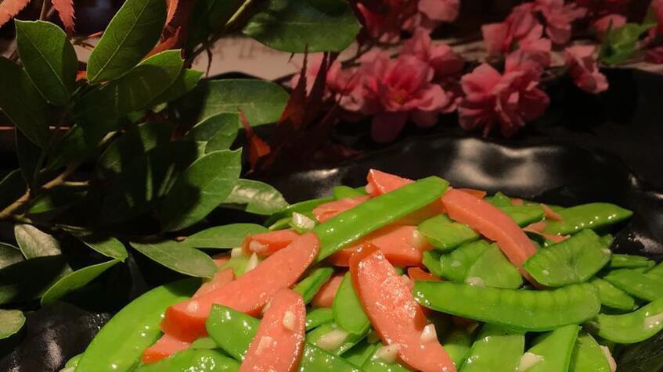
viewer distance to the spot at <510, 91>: 20.6 inches.
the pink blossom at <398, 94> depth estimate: 20.6 inches.
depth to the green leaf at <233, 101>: 17.6 inches.
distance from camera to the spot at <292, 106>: 18.1 inches.
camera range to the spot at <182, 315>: 15.0 inches.
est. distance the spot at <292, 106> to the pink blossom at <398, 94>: 3.1 inches.
